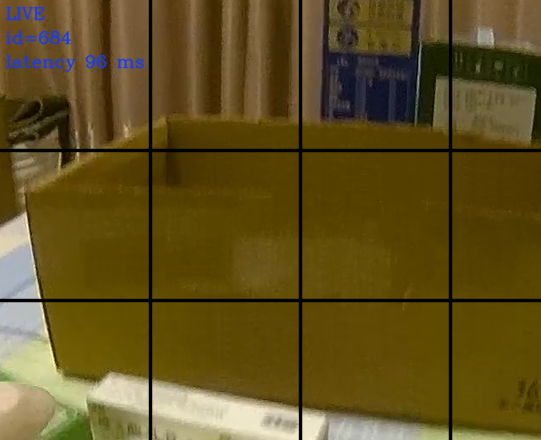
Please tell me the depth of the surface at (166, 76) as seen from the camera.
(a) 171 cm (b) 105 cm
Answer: (a)
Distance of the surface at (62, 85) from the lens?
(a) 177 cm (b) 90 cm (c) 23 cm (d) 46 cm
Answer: (a)
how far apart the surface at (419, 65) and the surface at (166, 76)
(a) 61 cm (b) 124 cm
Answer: (b)
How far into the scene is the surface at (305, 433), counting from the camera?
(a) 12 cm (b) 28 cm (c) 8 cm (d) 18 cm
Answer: (b)
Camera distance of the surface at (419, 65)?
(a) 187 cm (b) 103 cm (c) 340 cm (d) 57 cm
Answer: (d)
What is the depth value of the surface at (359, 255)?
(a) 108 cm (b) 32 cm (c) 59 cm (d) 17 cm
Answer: (b)
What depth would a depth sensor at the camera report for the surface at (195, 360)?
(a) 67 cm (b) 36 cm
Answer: (b)
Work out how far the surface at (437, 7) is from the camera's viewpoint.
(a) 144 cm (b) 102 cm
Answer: (a)
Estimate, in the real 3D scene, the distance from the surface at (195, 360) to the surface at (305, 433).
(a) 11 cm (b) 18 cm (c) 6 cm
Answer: (a)
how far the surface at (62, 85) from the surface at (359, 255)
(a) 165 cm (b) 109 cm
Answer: (a)
